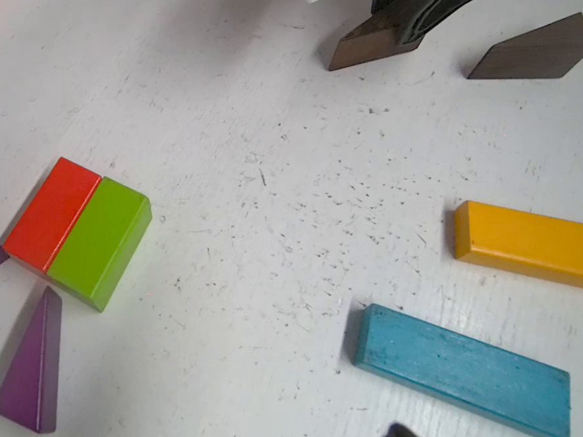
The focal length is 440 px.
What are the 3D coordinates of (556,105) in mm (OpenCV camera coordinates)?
(160, -70, 347)

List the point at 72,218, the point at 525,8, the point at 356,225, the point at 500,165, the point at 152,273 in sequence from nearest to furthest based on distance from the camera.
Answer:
the point at 72,218 < the point at 152,273 < the point at 356,225 < the point at 500,165 < the point at 525,8

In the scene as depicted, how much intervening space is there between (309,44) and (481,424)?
9.21 inches

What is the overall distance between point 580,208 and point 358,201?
4.85 inches

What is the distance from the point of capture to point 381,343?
0.814 feet

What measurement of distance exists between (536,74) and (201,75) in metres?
0.217

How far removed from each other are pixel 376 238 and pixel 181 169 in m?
0.121

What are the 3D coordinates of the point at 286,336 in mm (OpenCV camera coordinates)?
(-6, 58, 253)

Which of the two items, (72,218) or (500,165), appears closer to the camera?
(72,218)

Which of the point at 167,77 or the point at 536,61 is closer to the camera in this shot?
the point at 167,77

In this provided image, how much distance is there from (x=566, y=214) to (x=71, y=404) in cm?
29.4

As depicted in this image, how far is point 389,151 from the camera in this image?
31.0cm

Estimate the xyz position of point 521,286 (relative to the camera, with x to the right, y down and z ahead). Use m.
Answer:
(0.116, 0.033, 0.292)

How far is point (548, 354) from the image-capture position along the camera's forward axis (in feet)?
0.921

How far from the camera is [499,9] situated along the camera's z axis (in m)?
0.374

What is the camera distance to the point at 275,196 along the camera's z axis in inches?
11.14

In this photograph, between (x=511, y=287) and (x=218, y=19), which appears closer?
(x=511, y=287)

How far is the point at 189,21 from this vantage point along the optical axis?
32.3 cm

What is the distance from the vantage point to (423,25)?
0.304 meters

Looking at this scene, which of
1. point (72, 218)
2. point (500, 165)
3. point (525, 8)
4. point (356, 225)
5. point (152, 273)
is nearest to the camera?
point (72, 218)

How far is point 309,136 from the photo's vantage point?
303 millimetres

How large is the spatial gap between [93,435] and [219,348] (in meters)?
0.076

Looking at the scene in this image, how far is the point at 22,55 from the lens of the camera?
28.4 cm
